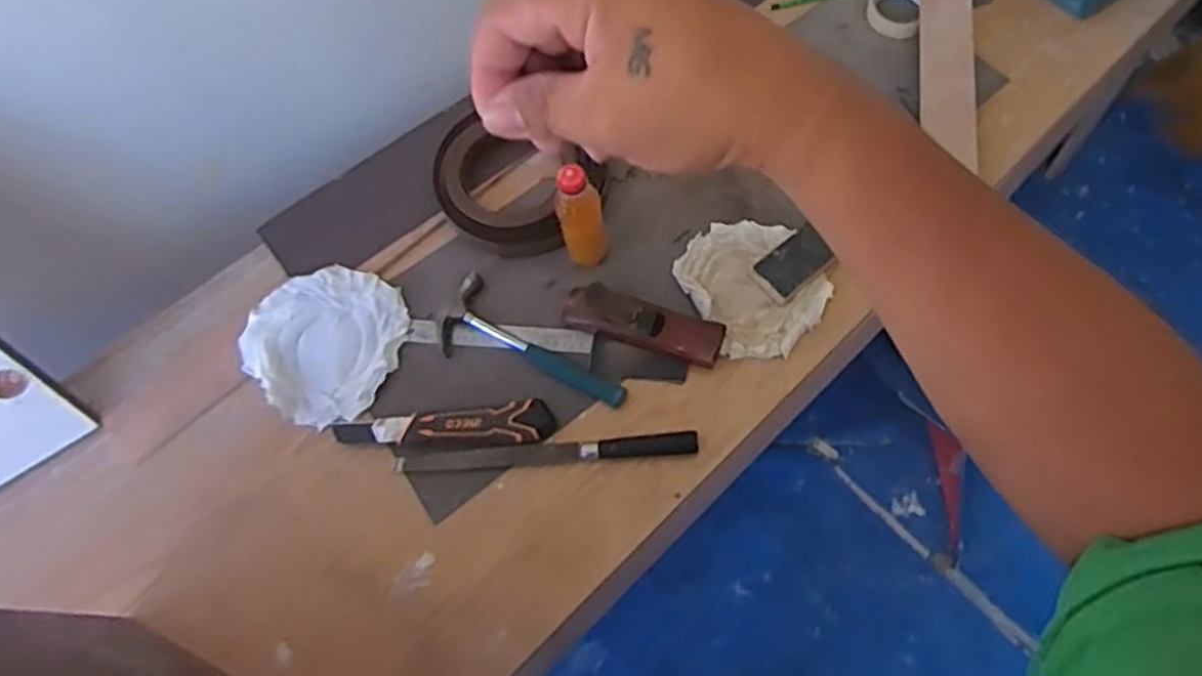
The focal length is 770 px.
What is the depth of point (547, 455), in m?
0.845
